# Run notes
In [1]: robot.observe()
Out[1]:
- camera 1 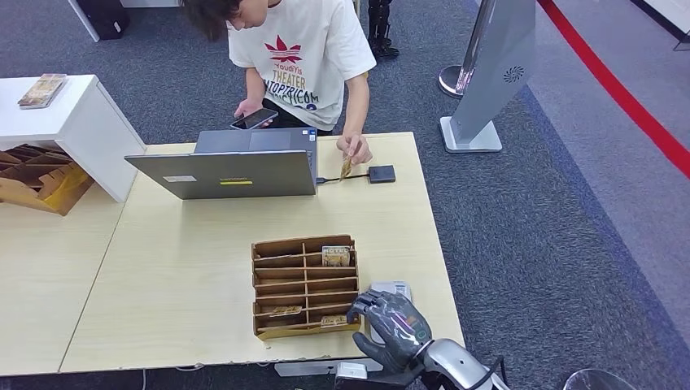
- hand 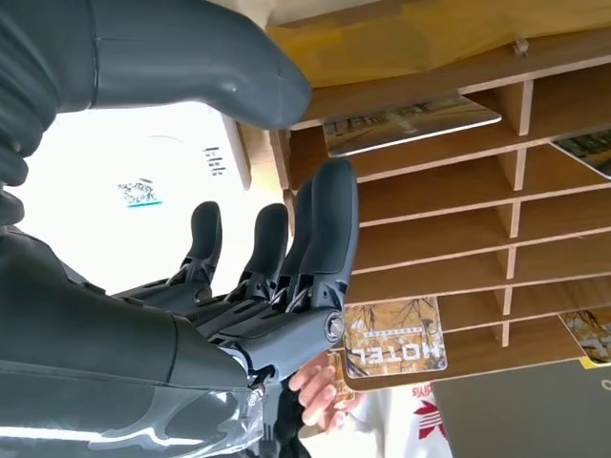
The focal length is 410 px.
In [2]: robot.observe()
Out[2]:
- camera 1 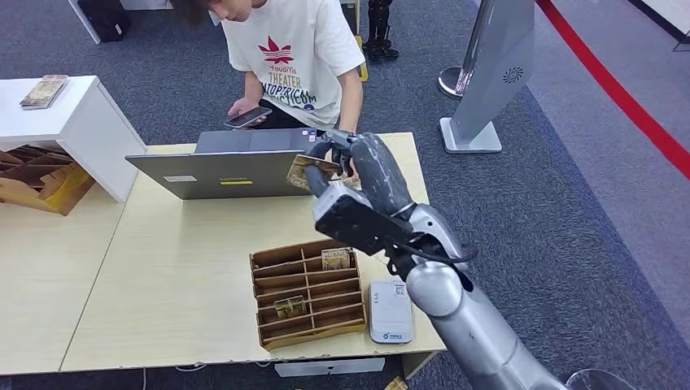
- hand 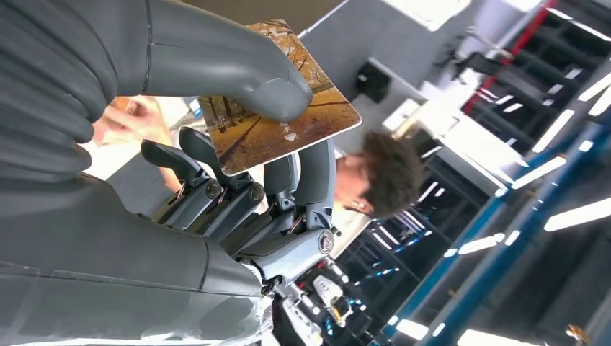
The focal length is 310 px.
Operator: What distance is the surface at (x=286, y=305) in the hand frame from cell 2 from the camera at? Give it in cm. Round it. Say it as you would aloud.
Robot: one hundred ninety-eight centimetres
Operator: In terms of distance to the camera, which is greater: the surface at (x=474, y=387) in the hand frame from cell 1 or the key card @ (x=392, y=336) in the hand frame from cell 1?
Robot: the surface at (x=474, y=387) in the hand frame from cell 1
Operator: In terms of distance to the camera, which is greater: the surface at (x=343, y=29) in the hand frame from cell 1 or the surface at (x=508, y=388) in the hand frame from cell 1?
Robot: the surface at (x=508, y=388) in the hand frame from cell 1
